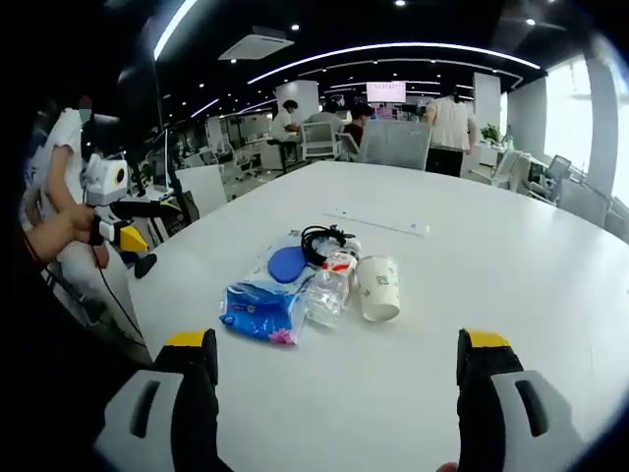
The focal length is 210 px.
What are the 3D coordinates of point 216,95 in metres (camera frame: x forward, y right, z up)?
(4.105, -3.201, 4.030)

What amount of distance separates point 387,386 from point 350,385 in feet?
0.156

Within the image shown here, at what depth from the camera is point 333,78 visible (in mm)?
4565

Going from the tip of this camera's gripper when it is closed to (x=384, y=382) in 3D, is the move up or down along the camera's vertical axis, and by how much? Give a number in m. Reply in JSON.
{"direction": "down", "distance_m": 0.125}

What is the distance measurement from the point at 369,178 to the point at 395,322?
2.298 ft

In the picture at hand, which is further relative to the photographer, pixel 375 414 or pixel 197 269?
pixel 197 269

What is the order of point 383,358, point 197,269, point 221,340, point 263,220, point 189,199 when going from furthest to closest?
1. point 189,199
2. point 263,220
3. point 197,269
4. point 221,340
5. point 383,358

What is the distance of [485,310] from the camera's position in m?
0.275

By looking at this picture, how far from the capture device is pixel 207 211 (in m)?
1.985

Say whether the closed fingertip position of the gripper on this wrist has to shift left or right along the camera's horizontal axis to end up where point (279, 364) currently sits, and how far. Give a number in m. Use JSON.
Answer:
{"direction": "left", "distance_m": 0.083}

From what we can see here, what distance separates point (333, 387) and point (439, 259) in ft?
1.071

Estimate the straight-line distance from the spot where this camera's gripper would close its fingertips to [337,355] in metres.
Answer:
0.165

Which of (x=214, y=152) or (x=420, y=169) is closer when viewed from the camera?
(x=420, y=169)

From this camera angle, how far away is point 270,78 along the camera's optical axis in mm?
4174

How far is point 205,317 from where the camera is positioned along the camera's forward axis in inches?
12.52

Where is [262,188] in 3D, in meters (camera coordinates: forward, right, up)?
(0.890, -0.311, 0.236)

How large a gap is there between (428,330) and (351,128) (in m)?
2.299

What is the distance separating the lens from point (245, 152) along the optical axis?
13.284ft

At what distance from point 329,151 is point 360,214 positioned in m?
2.422

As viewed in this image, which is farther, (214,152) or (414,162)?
(214,152)

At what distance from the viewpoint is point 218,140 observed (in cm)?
462.4

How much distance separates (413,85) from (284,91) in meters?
3.623

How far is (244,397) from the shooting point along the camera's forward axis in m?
0.200

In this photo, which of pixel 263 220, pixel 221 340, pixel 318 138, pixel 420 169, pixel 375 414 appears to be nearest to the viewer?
pixel 375 414

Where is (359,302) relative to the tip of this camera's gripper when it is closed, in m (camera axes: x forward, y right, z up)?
(0.205, 0.035, -0.047)

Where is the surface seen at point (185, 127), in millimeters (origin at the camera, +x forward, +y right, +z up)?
(4094, -4072, 3148)

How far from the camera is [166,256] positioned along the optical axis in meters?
0.497
